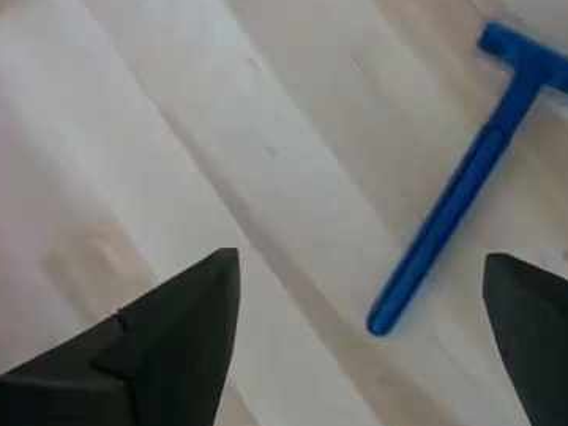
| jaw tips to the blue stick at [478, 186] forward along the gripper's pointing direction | 64 mm |
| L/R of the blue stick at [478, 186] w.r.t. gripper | Right |
